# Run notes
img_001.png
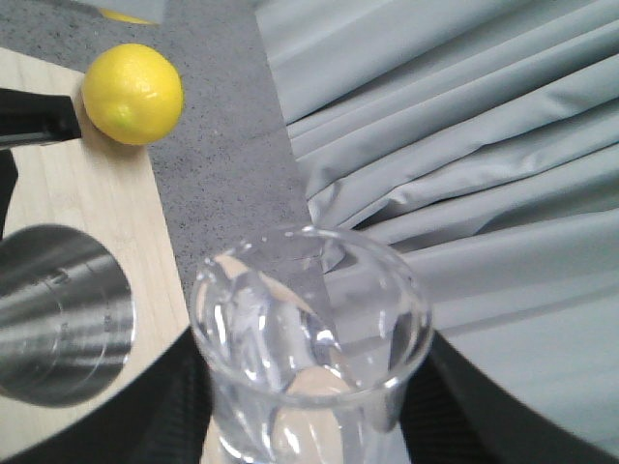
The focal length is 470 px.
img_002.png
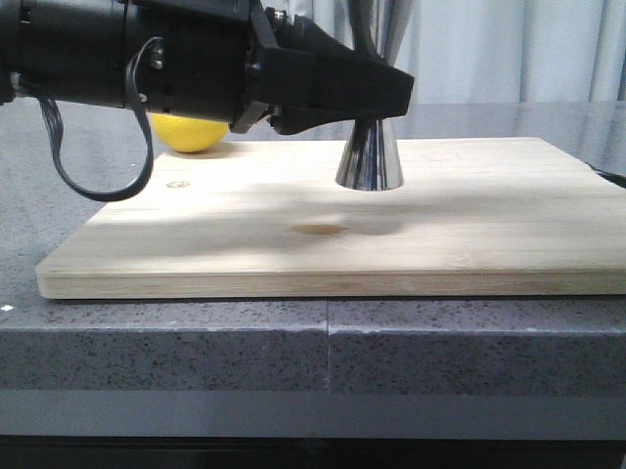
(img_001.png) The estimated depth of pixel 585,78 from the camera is 55cm.
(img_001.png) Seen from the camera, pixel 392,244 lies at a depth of 64cm.
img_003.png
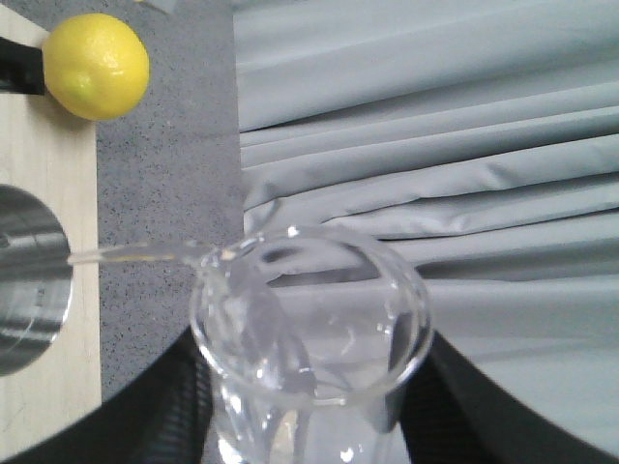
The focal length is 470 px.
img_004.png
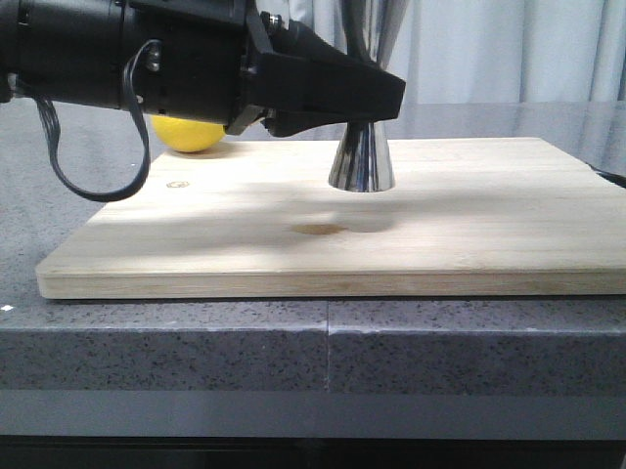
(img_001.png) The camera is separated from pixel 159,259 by 36cm.
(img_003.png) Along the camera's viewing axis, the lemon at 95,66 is 29cm out.
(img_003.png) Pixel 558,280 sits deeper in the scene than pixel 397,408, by 48cm.
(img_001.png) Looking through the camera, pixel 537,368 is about 60cm away.
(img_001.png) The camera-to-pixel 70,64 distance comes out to 37cm.
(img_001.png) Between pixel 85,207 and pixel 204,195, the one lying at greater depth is pixel 204,195.
